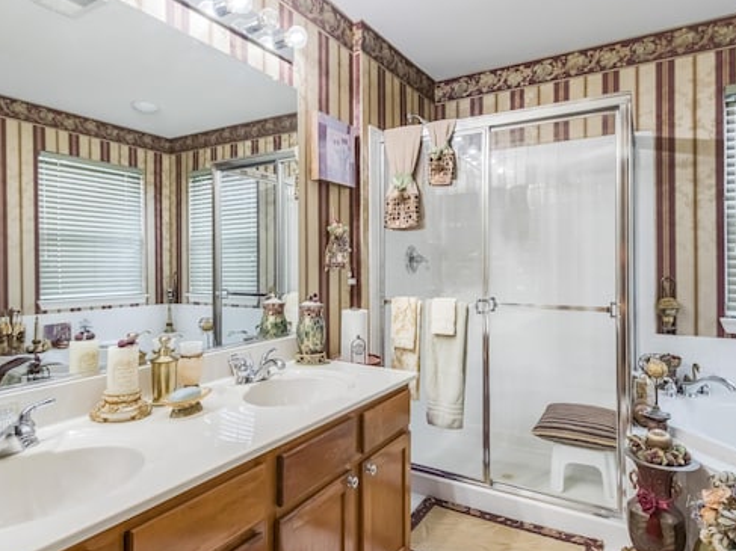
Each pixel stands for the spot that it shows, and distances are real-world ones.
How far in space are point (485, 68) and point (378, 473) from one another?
2.65 meters

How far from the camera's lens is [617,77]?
2.77 meters

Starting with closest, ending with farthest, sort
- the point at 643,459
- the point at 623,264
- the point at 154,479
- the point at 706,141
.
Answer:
the point at 154,479, the point at 643,459, the point at 623,264, the point at 706,141

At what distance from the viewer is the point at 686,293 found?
258 centimetres

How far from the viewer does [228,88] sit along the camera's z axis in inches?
73.2

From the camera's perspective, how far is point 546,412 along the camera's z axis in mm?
2594

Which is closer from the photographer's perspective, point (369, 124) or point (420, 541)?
point (420, 541)

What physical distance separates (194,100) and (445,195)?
1.33 metres

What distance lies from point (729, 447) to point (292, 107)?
2.27m

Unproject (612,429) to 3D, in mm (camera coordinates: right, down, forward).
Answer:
(1188, 749, 2216)

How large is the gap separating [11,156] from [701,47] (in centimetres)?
319

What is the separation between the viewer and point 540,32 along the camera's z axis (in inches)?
103

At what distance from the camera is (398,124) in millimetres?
2888

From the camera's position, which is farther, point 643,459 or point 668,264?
point 668,264

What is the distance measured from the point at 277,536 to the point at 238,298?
0.96 metres

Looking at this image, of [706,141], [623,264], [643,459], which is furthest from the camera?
[706,141]

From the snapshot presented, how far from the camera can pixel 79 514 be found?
30.8 inches

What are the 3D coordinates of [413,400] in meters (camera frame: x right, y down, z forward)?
(0.24, 0.68, 2.47)

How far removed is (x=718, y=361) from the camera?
2480 millimetres

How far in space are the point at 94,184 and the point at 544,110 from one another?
73.5 inches

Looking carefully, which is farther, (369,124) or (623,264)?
(369,124)

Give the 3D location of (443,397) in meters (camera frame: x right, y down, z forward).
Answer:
(0.40, 0.65, 2.42)

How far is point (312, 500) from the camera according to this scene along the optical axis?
1288 mm
